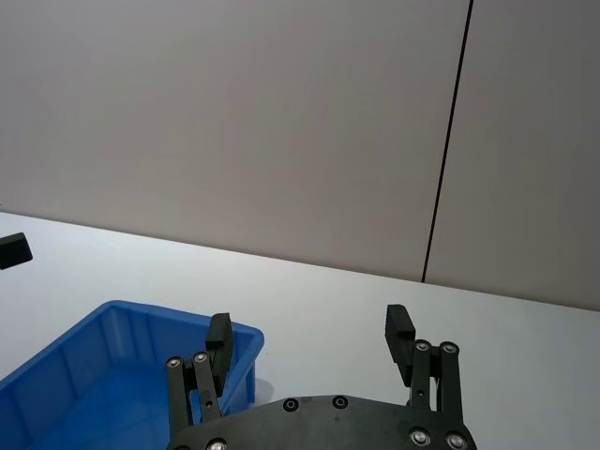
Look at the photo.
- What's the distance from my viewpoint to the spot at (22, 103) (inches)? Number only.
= 25.8
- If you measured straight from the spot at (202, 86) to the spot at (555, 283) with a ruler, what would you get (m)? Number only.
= 0.586
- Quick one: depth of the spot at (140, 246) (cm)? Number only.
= 64.8
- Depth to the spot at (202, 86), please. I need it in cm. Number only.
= 55.8
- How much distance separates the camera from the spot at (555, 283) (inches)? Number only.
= 20.1
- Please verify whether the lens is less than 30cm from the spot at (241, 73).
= No
